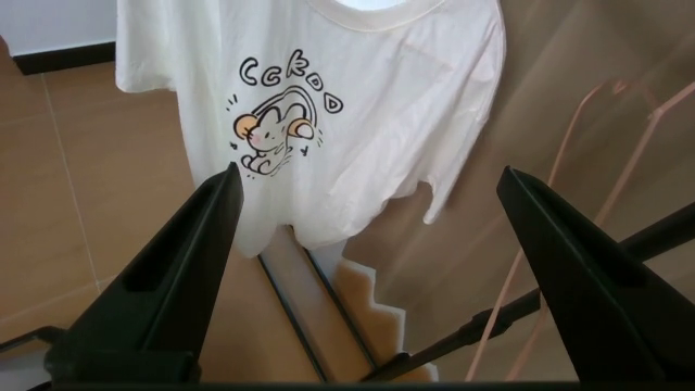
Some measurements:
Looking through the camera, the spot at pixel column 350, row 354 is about 1116 mm away.
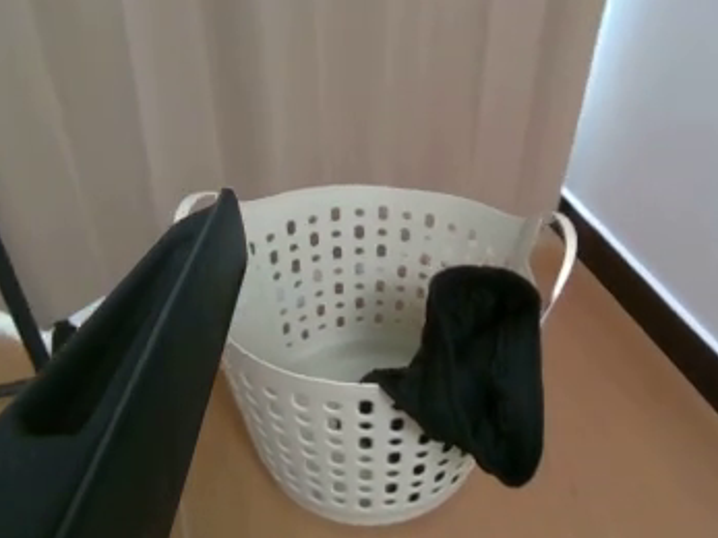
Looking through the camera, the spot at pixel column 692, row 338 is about 1034 mm away.
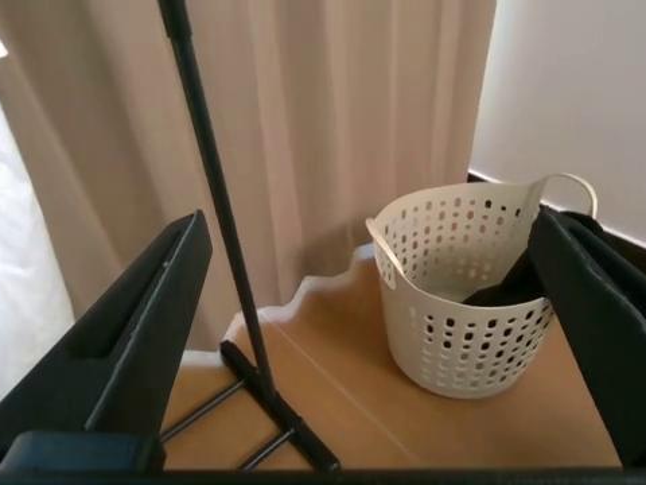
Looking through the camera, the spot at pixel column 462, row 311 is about 686 mm away.
